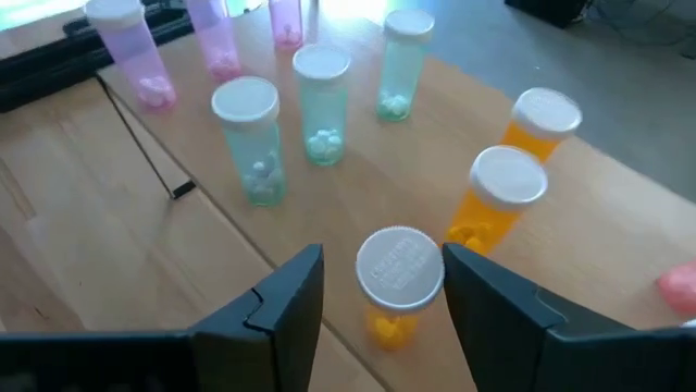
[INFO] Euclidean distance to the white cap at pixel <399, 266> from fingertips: 1 centimetre
